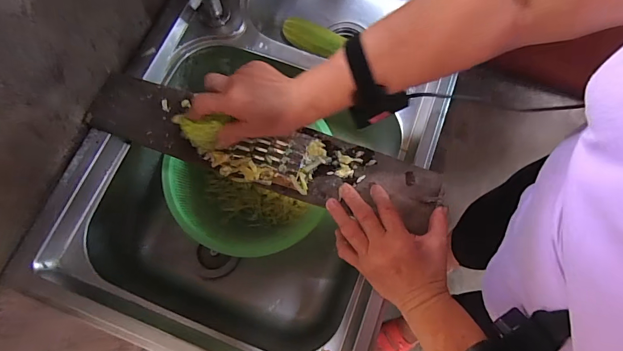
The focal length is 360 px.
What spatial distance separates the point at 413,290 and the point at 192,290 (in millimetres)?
361

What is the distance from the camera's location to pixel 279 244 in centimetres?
56.5

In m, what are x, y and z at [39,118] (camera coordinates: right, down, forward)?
(-0.316, -0.067, 0.415)

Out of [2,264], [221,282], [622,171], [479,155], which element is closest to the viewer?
[622,171]

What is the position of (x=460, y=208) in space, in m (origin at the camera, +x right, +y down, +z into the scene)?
(0.523, 0.116, 1.249)

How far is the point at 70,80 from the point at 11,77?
75 mm

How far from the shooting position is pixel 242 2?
57.2cm

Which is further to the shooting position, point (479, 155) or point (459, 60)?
point (479, 155)

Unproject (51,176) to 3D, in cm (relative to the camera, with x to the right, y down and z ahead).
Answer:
(-33.9, 0.1, 46.4)

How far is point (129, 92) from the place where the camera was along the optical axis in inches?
19.09

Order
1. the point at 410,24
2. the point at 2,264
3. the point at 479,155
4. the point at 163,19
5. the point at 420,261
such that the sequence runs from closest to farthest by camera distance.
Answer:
the point at 410,24 → the point at 420,261 → the point at 2,264 → the point at 163,19 → the point at 479,155

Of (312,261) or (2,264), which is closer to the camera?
(2,264)

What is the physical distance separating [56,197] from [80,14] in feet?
0.77

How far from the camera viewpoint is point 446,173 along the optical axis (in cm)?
129.1

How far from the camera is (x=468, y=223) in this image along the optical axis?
78.1 cm

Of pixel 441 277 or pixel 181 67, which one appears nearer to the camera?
pixel 441 277

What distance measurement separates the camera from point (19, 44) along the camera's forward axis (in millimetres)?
366

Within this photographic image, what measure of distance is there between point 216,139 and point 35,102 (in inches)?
7.98

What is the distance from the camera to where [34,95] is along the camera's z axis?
1.307 ft

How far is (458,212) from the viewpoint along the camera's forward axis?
125.6 cm

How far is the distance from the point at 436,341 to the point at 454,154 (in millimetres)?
1053

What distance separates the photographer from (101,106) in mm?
482

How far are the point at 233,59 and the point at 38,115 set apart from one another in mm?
290
